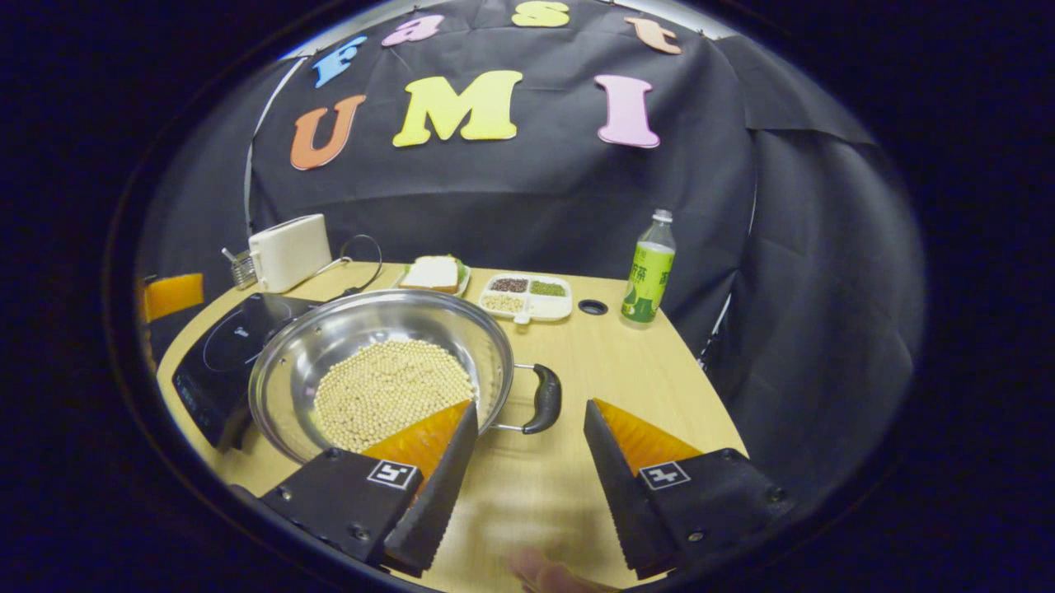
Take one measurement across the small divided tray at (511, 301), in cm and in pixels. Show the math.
Actual size ≈ 17.2 cm
Edges: (479, 298), (572, 298)
Size in the image = 572 − 479 = 93 px
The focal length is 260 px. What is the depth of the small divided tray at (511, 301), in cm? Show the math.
Distance from the camera = focal length × actual size ÷ size in the image = 260 × 17.2 ÷ 93 = 48.1 cm
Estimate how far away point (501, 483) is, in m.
0.181
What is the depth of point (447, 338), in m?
0.299
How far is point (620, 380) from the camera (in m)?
0.315
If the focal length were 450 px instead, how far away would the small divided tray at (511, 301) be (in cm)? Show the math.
Distance from the camera = focal length × actual size ÷ size in the image = 450 × 17.2 ÷ 93 = 83.2 cm
